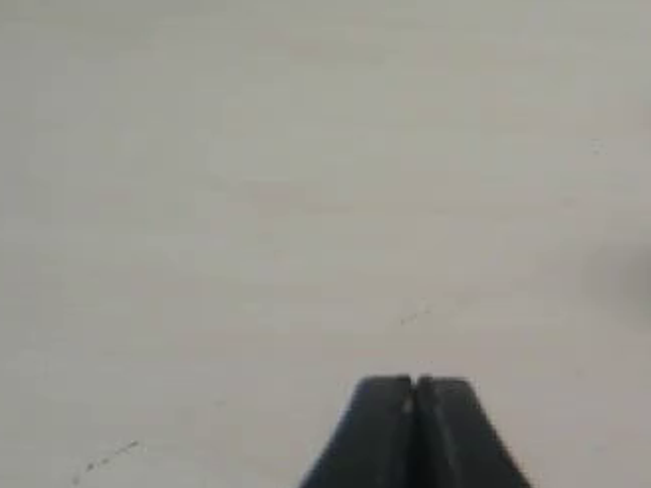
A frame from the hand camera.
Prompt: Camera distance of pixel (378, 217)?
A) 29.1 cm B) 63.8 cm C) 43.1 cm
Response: C

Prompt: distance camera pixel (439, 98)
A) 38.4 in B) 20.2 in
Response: B

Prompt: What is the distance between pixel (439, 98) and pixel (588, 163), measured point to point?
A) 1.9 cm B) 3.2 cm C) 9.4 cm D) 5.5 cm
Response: C

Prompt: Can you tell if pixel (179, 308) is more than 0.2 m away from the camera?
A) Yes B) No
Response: A

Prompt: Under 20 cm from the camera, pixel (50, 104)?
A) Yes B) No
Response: B

